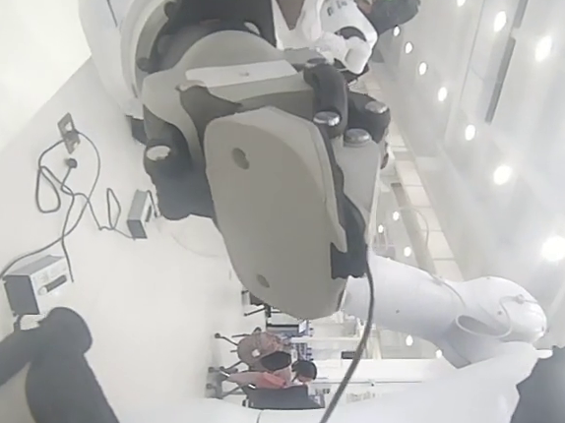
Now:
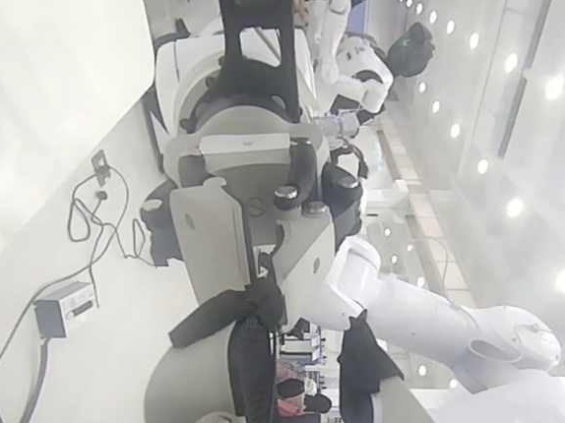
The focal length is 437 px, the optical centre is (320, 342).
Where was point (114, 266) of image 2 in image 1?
[88, 238]
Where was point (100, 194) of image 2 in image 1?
[69, 161]
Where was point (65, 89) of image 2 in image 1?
[2, 36]
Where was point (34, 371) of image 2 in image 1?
hidden
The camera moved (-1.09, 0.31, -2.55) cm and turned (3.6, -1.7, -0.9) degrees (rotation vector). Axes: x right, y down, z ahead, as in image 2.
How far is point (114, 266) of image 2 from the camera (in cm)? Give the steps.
Match in image 1: (88, 238)
Lens distortion: small
Corrected for the turn = (88, 238) rotated by (-3.6, 1.7, 0.9) degrees = (109, 265)
Shift in x = 109 − 114 = -5 px, too small to triangulate
Estimated depth ≈ 200.7 cm
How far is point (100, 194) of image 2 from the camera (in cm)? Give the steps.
Match in image 1: (69, 161)
Lens distortion: small
Corrected for the turn = (69, 161) rotated by (-3.6, 1.7, 0.9) degrees = (94, 191)
Shift in x = 94 − 100 = -6 px, too small to triangulate
Estimated depth ≈ 189.1 cm
